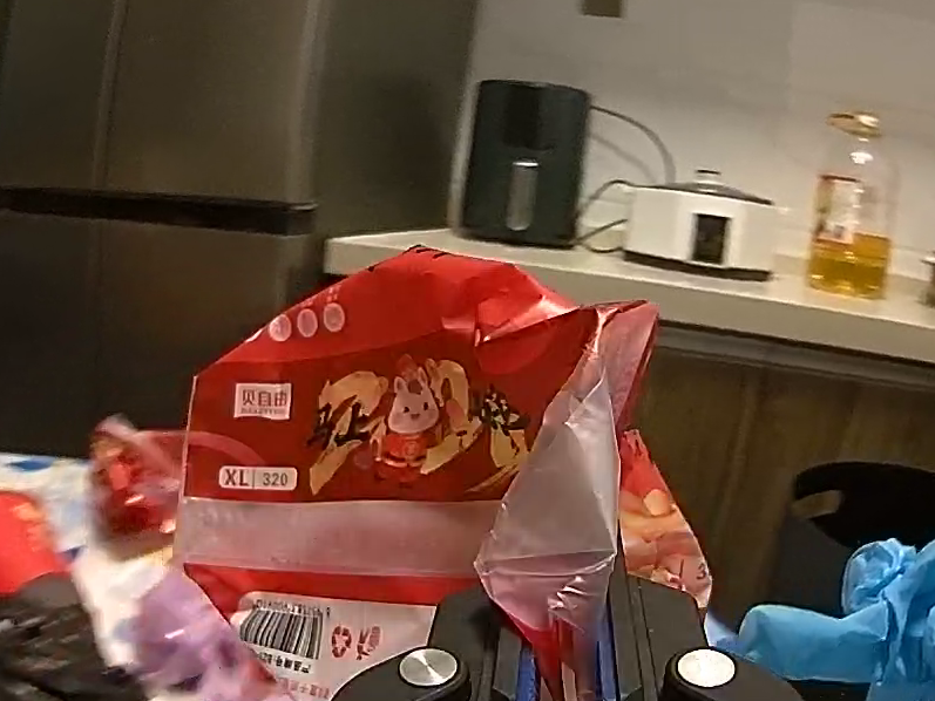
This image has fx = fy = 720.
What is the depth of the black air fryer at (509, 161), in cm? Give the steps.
Physical span ~ 20.8 cm
Edge pixels: (469, 157), (582, 169)
Span in the image = sqrt((582 - 469)**2 + (169 - 157)**2) = 114 px
Distance from the camera = focal length * physical span / span in the image = 720 * 20.8 / 114 = 131.4 cm
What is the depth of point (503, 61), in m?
1.446
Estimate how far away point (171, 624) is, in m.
0.274
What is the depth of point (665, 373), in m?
0.968
